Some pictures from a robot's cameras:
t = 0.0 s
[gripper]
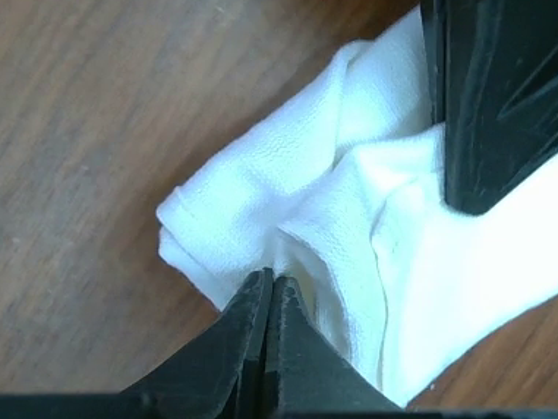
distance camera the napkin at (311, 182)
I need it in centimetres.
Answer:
15.5 centimetres.
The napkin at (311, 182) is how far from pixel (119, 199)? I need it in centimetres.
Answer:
5.6 centimetres.
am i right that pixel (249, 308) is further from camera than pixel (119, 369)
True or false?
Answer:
False.
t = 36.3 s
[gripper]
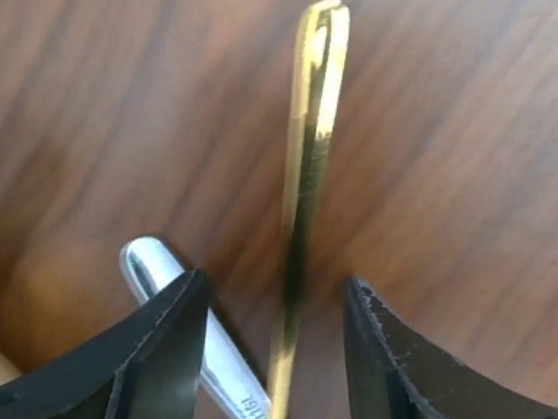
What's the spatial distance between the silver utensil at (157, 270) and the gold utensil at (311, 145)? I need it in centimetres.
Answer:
5.3 centimetres.
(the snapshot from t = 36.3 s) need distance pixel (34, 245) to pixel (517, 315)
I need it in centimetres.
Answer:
13.1 centimetres.
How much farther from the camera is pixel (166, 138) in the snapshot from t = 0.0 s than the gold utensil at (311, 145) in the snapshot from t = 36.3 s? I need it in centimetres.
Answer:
2.2 centimetres.
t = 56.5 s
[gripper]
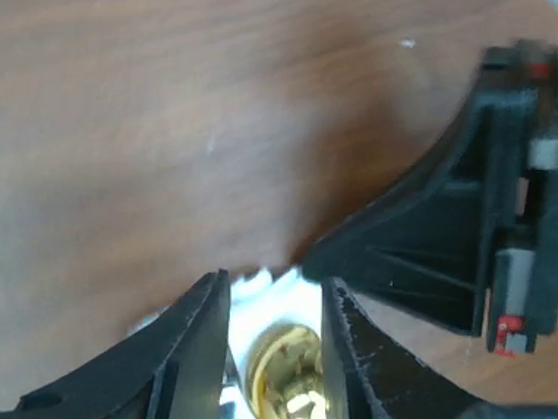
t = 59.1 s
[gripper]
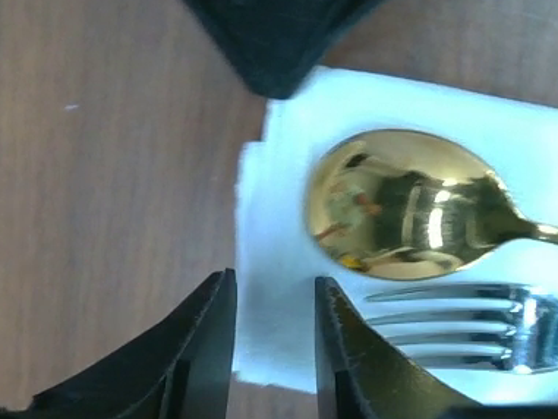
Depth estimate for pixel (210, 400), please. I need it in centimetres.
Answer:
10.8 centimetres.
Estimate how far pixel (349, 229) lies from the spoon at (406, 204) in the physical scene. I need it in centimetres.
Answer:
1.6 centimetres.
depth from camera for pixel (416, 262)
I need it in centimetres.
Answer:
14.4 centimetres.
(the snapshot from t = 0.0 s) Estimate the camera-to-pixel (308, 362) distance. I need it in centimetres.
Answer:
8.9 centimetres.
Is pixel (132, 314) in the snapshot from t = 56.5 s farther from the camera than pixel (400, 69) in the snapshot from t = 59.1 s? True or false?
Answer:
True.
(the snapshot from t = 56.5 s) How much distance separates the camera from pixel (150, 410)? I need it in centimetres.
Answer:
7.0 centimetres.
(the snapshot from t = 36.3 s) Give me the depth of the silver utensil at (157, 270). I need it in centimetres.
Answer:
15.4 centimetres.
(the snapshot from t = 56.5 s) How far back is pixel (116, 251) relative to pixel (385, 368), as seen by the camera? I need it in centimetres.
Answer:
15.9 centimetres.
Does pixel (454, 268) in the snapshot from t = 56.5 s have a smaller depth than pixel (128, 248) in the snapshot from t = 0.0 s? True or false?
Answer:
False.
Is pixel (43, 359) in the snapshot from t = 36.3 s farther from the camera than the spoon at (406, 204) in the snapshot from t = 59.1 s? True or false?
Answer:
True.
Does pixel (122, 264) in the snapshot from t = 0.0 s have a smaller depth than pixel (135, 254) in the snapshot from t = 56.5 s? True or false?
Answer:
True.
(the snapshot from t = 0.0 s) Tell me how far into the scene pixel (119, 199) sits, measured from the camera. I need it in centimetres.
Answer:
16.6 centimetres.
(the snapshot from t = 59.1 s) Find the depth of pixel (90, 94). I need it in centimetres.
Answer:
17.1 centimetres.
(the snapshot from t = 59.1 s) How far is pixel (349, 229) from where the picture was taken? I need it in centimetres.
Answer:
14.4 centimetres.
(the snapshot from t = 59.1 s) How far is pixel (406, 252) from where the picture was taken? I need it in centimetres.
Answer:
14.4 centimetres.
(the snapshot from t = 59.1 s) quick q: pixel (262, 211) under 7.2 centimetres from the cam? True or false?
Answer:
False.
